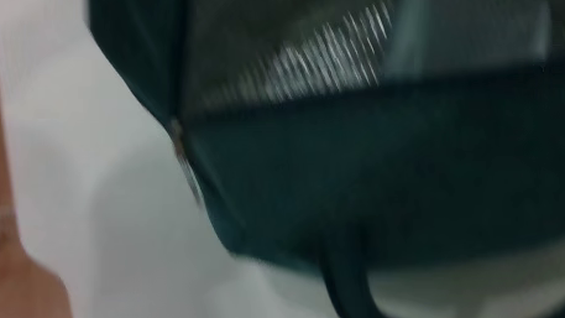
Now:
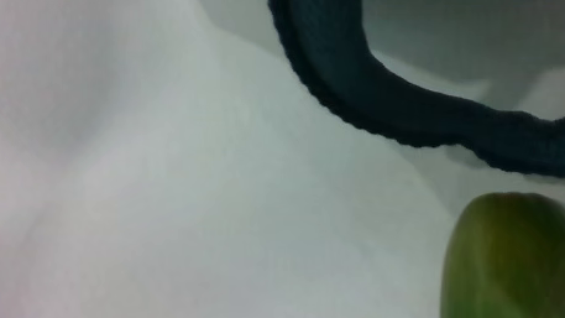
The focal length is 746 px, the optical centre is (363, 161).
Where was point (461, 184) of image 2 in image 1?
out of view
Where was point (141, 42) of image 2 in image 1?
[234, 313]
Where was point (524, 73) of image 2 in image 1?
[477, 302]
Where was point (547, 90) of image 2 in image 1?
[492, 312]
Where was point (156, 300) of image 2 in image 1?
out of view
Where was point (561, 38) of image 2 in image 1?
[496, 278]
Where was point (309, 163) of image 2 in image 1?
out of view
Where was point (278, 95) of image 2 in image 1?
out of view
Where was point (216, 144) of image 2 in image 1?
out of view
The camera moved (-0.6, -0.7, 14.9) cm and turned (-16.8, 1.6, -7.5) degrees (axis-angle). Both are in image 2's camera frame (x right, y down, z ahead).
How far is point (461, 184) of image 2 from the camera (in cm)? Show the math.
In image 1: out of view, so can't triangulate
Depth ~ 23.0 cm
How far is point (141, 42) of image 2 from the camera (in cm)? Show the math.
In image 1: (234, 313)
Lens distortion: small
With the camera's turn undone = (234, 313) rotated by (16.8, -1.6, 7.5) degrees = (210, 73)
Shift in x = 210 - 141 = 69 px
Pixels from centre = 210 - 363 = -153 px
Depth = (focal length * move right - pixels from centre * move ahead) / shift = (746 * (-0.6) - (-153) * 14.9) / 69 = (-447.6 - (-2279.7)) / 69 = 1832.1 / 69 = 26.6 cm
